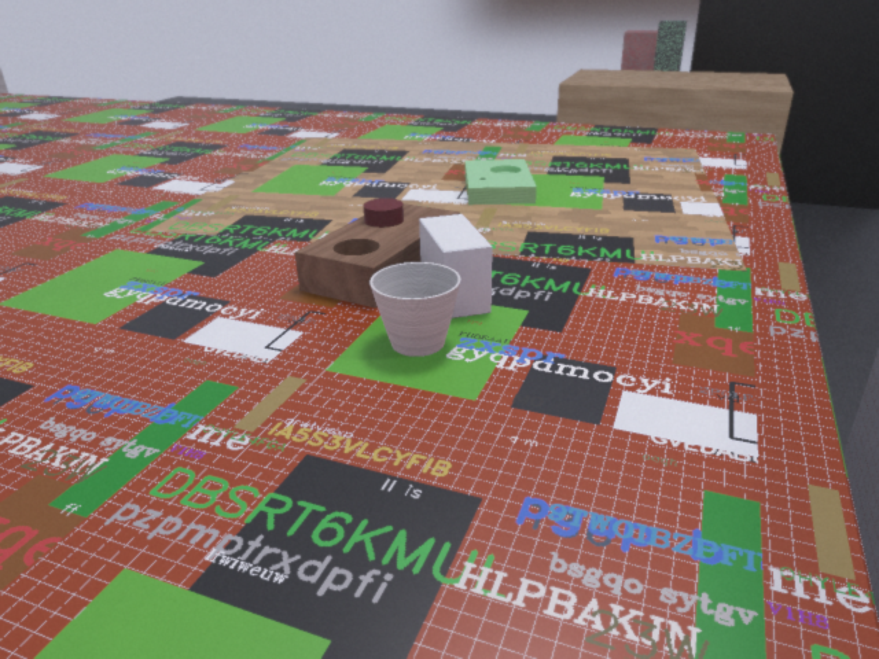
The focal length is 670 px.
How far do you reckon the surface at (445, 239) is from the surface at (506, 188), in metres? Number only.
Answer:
0.247
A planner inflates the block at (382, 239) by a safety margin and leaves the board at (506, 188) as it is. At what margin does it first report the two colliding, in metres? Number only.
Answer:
0.110
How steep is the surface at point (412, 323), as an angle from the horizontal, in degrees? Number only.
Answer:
76
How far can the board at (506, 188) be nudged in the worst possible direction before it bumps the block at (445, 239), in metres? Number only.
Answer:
0.182
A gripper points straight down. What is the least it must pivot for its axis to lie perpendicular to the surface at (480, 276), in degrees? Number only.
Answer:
90
